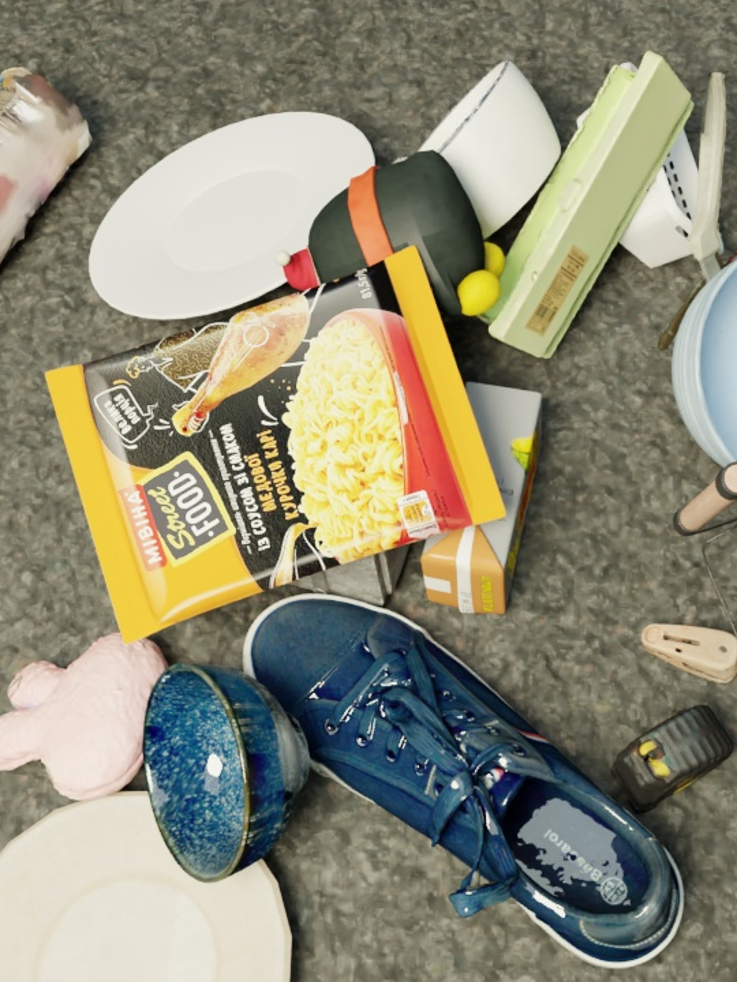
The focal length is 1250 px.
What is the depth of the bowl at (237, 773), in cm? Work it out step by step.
Edge pixels: (215, 666), (215, 882)
True size: about 11.5 cm
Size in pixels = 882 - 666 = 216 px
Depth = focal length * true size / size in pixels = 1250 * 11.5 / 216 = 66.6 cm
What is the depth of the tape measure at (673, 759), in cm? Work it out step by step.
Edge pixels: (621, 790), (724, 725)
True size: about 6.7 cm
Size in pixels = sqrt((724 - 621)^2 + (790 - 725)^2) = 122 px
Depth = focal length * true size / size in pixels = 1250 * 6.7 / 122 = 68.6 cm
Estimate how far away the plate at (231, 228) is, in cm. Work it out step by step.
Edge pixels: (93, 285), (371, 145)
True size: about 21.2 cm
Size in pixels = sqrt((371 - 93)^2 + (285 - 145)^2) = 311 px
Depth = focal length * true size / size in pixels = 1250 * 21.2 / 311 = 85.2 cm
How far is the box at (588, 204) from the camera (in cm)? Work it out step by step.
Edge pixels: (667, 61), (505, 343)
True size: about 20.2 cm
Size in pixels = sqrt((667 - 505)^2 + (343 - 61)^2) = 325 px
Depth = focal length * true size / size in pixels = 1250 * 20.2 / 325 = 77.7 cm
